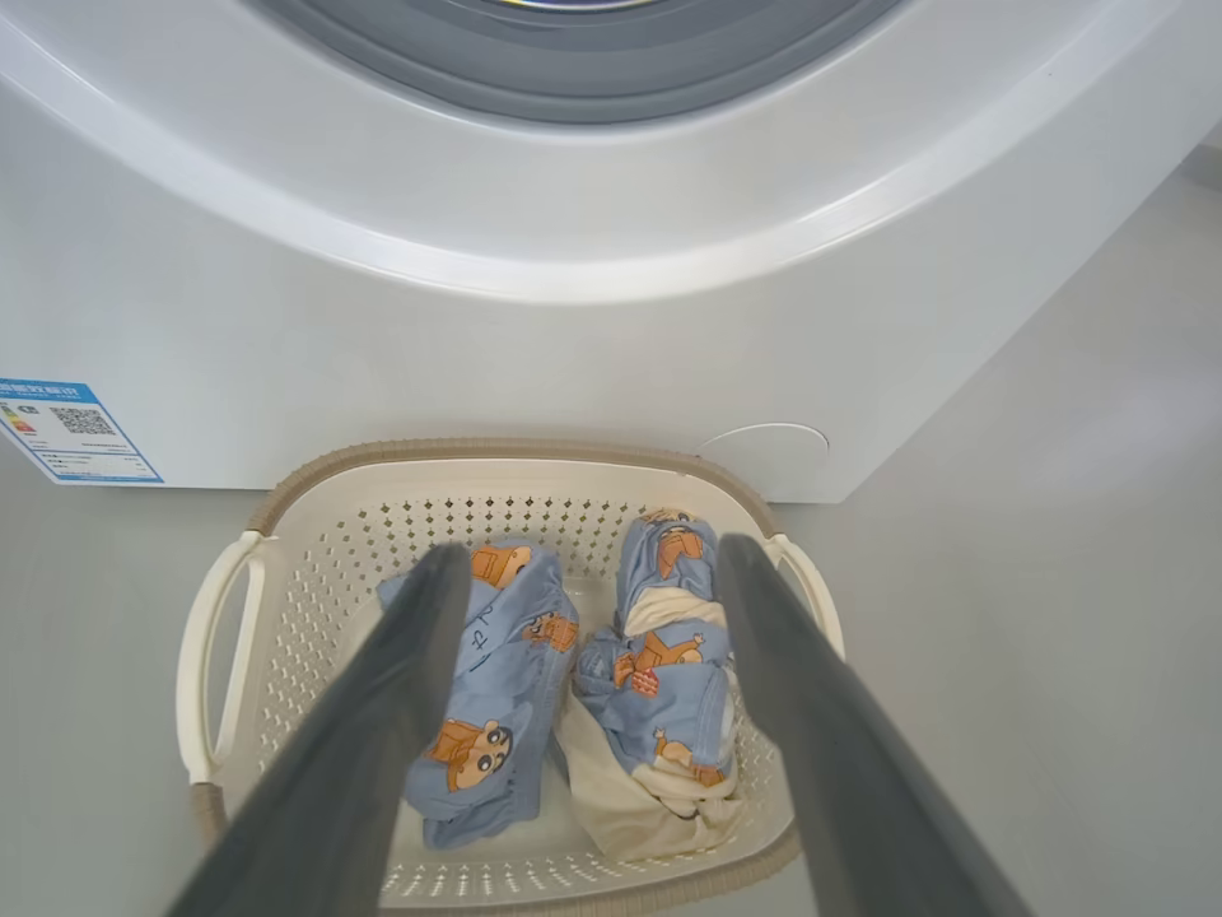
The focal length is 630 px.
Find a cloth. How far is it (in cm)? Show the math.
Pixel: (472, 791)
Endpoints: (461, 845), (528, 544)
Apparent size = sqrt((528 - 461)^2 + (845 - 544)^2) = 308 px
Real size: about 16.9 cm
Distance from the camera = focal length * real size / apparent size = 630 * 16.9 / 308 = 34.6 cm
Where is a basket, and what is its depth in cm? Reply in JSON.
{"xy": [392, 498], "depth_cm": 36.9}
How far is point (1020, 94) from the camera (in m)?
0.247
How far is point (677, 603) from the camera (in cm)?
36.9
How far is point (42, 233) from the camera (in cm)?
24.6
